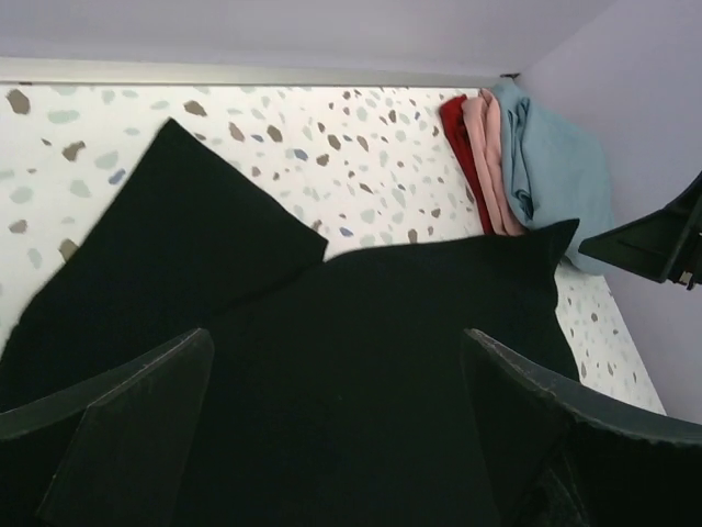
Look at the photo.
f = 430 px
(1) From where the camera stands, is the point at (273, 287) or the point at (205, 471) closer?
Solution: point at (205, 471)
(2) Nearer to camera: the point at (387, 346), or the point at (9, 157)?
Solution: point at (9, 157)
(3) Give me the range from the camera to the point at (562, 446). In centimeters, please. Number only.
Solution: 7.8
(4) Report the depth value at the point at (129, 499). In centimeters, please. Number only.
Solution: 9.4
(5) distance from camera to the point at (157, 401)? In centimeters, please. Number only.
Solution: 10.7
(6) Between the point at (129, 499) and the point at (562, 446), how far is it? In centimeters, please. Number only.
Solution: 9.2
